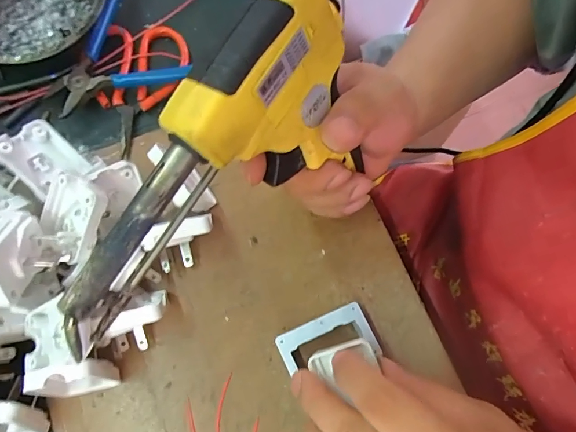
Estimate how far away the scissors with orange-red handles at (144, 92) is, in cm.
31.1
